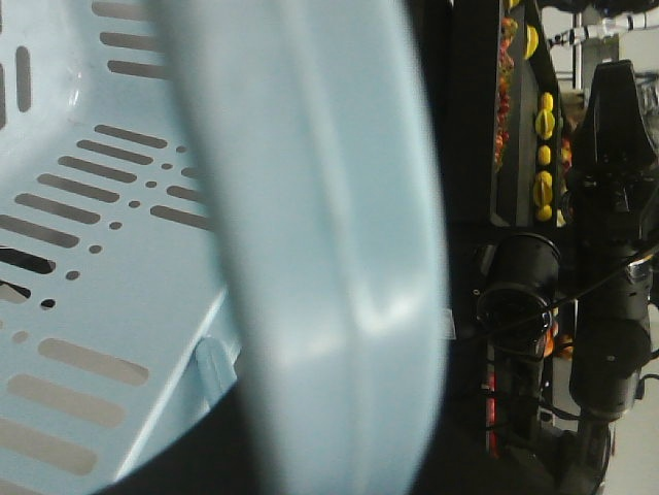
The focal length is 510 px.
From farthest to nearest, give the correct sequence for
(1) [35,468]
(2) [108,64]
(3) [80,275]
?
(2) [108,64] > (3) [80,275] > (1) [35,468]

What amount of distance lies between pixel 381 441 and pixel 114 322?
0.584 ft

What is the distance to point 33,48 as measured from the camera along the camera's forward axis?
268 mm

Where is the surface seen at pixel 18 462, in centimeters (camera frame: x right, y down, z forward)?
(-10.2, 8.1, 17.4)

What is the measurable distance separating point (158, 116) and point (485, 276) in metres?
0.303

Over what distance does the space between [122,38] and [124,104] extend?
38mm

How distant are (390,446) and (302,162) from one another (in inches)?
1.50

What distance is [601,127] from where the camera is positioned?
1.147 feet

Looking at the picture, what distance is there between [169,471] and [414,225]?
4.3 cm

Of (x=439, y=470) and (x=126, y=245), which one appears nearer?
(x=439, y=470)

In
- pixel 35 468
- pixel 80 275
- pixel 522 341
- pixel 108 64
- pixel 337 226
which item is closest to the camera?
pixel 337 226

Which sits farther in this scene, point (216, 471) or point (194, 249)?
point (194, 249)

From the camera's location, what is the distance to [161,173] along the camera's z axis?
29.6 centimetres

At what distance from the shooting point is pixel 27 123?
10.96 inches

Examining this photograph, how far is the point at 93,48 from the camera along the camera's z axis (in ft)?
0.985

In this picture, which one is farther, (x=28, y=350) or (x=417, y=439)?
(x=28, y=350)

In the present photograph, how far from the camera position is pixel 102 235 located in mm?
249

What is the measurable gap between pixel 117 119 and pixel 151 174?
0.049 metres

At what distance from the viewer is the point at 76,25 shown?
285 millimetres

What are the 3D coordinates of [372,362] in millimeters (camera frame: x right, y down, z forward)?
(6, 16, 59)

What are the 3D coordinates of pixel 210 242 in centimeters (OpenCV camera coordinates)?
(-5.8, 0.9, 27.6)

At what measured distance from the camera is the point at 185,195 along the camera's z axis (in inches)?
11.44

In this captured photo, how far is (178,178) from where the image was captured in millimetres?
297
